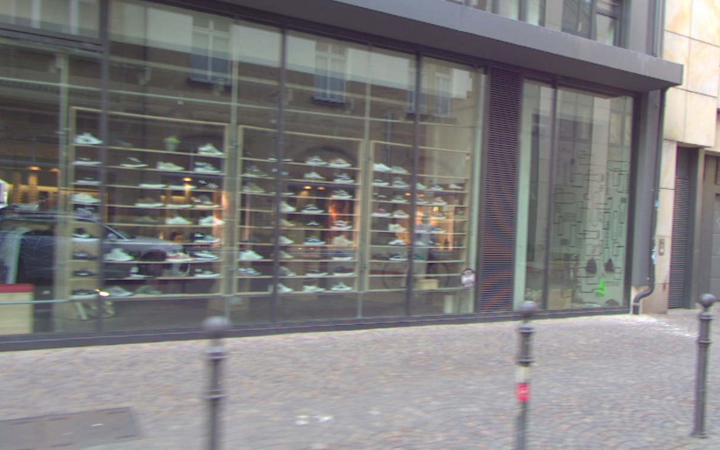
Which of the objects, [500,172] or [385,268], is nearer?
[500,172]

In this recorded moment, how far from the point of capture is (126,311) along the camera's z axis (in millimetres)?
6382

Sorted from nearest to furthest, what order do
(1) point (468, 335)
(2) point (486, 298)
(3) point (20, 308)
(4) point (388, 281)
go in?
(3) point (20, 308), (1) point (468, 335), (2) point (486, 298), (4) point (388, 281)

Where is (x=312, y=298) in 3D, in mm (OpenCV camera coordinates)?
(-823, 1216, 10074)

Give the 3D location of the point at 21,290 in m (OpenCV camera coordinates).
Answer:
(-3.54, 0.66, 5.97)

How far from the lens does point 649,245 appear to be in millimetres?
10680

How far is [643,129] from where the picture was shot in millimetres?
10624

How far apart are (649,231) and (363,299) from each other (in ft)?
17.3

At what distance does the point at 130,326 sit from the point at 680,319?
28.2ft

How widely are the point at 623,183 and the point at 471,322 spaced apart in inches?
171

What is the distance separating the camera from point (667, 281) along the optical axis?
12.0 m

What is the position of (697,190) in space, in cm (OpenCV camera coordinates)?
(725, -71, 1303)

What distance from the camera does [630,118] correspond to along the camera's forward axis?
35.5 feet

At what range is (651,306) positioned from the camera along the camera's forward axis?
1113 centimetres

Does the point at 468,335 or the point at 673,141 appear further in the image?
the point at 673,141

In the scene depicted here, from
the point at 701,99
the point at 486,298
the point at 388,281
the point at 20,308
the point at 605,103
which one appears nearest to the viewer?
the point at 20,308

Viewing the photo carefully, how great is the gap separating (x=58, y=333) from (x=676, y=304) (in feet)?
35.6

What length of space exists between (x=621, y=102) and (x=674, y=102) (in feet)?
3.88

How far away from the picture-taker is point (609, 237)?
36.4 feet

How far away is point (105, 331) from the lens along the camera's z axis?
6.22 meters

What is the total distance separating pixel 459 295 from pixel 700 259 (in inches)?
274

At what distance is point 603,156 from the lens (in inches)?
442
